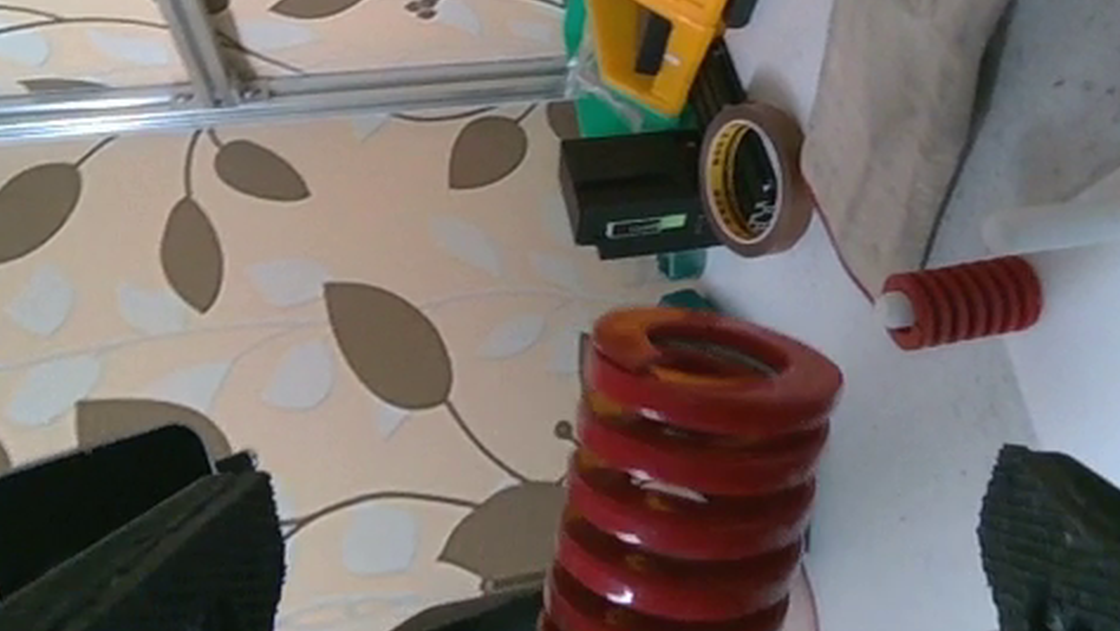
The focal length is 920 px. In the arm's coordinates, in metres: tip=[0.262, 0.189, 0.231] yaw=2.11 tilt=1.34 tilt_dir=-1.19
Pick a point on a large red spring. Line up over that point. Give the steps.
Large red spring: at (702, 407)
Where the gripper would land: (632, 503)
Offset right in the image: about 0.002 m
Offset up in the image: about 0.011 m
Image right, in the arm's axes = (cos(yaw), sin(yaw)) = (cos(2.11), sin(2.11)) = (-0.513, 0.858)
Image up, in the arm's axes = (-sin(yaw), cos(yaw)) = (-0.858, -0.513)
Move = offset right * image right + offset up * image up = 0.002 * (-0.513, 0.858) + 0.011 * (-0.858, -0.513) = (-0.010, -0.004) m
Target = tip + move = (0.262, 0.189) + (-0.010, -0.004) = (0.252, 0.185) m
Length of the move = sqrt((-0.010)^2 + (-0.004)^2) = 0.011 m
Lined up already (within 0.02 m)? 0.011 < 0.02, so yes
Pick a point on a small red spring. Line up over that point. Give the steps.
Small red spring: at (986, 298)
Where the gripper would land: (632, 503)
Offset right in the image: about -0.192 m (measured parallel to the ground, though from here the point appears right of the landing spot)
Offset up in the image: about -0.084 m (measured parallel to the ground, though from here the point appears above the landing spot)
Image right, in the arm's axes = (cos(yaw), sin(yaw)) = (cos(2.11), sin(2.11)) = (-0.513, 0.858)
Image up, in the arm's axes = (-sin(yaw), cos(yaw)) = (-0.858, -0.513)
Move = offset right * image right + offset up * image up = -0.192 * (-0.513, 0.858) + (-0.084) * (-0.858, -0.513) = (0.171, -0.122) m
Target = tip + move = (0.262, 0.189) + (0.171, -0.122) = (0.433, 0.067) m
Length of the move = sqrt(0.171^2 + (-0.122)^2) = 0.210 m
Lined up already (within 0.02 m)? 0.210 >= 0.02, so no
